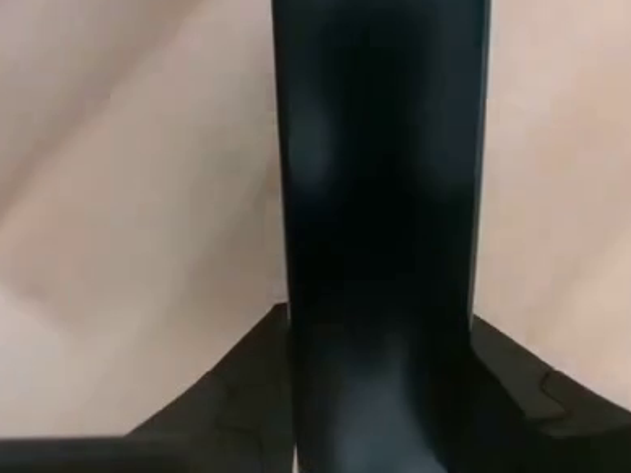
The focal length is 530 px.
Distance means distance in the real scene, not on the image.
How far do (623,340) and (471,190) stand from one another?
126 mm

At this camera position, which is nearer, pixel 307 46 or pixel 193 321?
pixel 307 46

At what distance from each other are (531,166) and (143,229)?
11.1 cm

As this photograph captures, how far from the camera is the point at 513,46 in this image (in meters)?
0.148

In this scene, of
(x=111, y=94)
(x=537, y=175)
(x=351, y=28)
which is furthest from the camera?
(x=537, y=175)

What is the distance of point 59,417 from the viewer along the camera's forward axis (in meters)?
0.141

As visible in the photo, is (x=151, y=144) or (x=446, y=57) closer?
(x=446, y=57)

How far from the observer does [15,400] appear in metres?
0.139

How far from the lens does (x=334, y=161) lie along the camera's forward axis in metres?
0.071

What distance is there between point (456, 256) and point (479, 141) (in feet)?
0.054

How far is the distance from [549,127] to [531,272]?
4.3 cm

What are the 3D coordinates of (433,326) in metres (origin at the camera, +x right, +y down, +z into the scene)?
(0.018, 0.013, 0.078)

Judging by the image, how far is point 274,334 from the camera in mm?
87

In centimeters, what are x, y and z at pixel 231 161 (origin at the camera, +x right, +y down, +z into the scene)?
(-2.2, -2.0, 14.0)

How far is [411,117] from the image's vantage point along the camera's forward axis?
0.069 metres

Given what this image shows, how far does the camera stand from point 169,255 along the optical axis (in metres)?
0.141

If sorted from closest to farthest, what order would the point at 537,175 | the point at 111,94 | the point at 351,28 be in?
the point at 351,28, the point at 111,94, the point at 537,175

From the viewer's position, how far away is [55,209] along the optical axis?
5.31 inches

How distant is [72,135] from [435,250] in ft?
0.335

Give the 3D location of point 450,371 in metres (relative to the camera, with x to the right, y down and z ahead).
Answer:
(0.021, 0.022, 0.084)

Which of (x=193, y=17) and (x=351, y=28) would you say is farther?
(x=193, y=17)

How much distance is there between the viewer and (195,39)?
0.444ft

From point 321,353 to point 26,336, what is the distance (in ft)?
0.318
